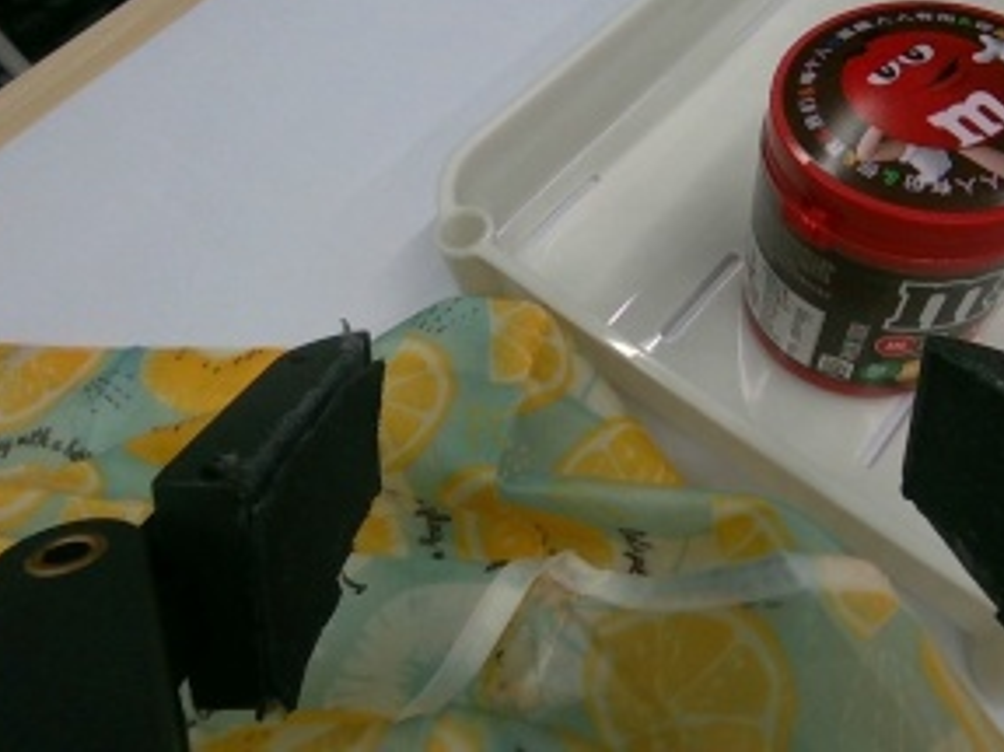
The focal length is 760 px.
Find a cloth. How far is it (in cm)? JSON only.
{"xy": [596, 606], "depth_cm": 16.5}
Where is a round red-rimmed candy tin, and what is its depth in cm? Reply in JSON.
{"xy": [935, 110], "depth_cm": 14.9}
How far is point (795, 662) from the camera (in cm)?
13.4
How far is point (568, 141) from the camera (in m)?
0.250
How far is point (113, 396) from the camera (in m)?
0.221
